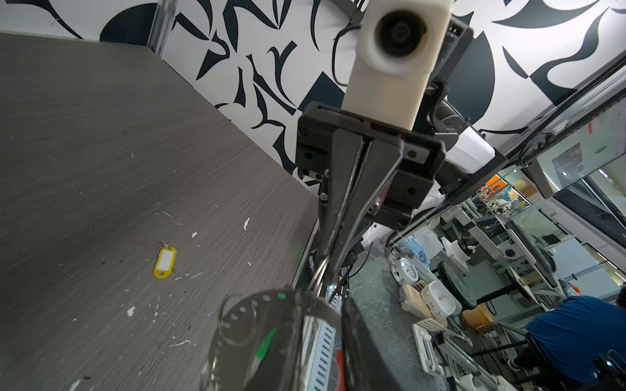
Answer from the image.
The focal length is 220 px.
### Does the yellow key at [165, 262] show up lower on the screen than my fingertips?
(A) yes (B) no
B

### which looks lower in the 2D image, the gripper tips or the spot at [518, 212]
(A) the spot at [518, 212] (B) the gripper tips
B

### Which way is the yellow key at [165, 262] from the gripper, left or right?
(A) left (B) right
A

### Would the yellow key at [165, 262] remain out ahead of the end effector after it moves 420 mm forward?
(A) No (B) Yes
A

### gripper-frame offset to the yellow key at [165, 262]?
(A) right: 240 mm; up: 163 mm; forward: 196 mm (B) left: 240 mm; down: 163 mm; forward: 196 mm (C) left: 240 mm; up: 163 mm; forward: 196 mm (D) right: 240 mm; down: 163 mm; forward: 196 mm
B

